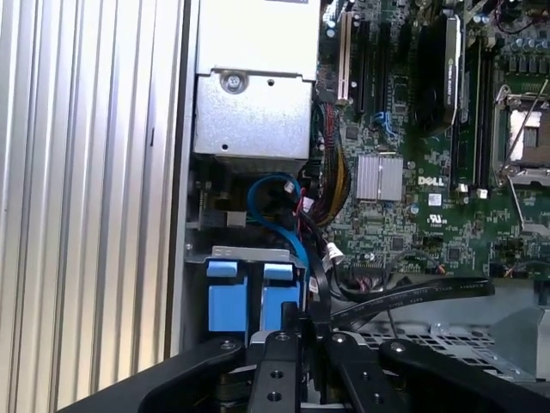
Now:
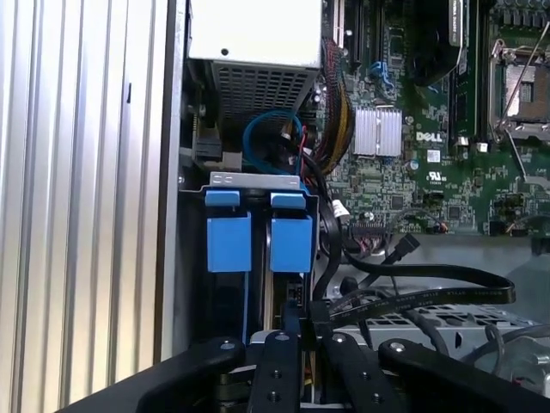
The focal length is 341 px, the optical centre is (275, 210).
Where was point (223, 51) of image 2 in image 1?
[224, 146]
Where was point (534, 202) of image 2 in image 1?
[537, 245]
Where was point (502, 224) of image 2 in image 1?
[502, 266]
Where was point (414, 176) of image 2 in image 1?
[415, 219]
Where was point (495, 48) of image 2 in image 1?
[500, 94]
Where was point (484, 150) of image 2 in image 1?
[483, 196]
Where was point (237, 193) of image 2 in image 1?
[235, 265]
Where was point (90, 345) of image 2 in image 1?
[115, 363]
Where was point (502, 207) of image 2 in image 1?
[502, 250]
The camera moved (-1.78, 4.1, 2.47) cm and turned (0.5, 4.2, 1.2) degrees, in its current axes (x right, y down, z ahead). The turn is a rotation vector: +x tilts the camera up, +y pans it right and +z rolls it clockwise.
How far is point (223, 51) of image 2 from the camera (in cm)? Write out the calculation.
Same point in image 1: (224, 146)
Lens distortion: small
Corrected for the turn = (224, 146) rotated by (-0.5, -4.2, -1.2) degrees = (197, 150)
Disparity in y = 150 - 51 = 99 px
Pixels from centre = 150 - 210 = -60 px
Depth = (focal length * move down - pixels from centre * move ahead) / disparity = (341 * 4.1 - (-60) * 2.47) / 99 = (1398.1 - (-148.2)) / 99 = 1546.3 / 99 = 15.6 cm
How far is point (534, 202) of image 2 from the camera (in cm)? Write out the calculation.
Same point in image 1: (537, 245)
Lens distortion: small
Corrected for the turn = (537, 245) rotated by (-0.5, -4.2, -1.2) degrees = (500, 241)
Disparity in y = 241 - 202 = 39 px
Pixels from centre = 241 - 210 = 31 px
Depth = (focal length * move down - pixels from centre * move ahead) / disparity = (341 * 4.1 - 31 * 2.47) / 39 = (1398.1 - 76.57) / 39 = 1321.53 / 39 = 33.9 cm
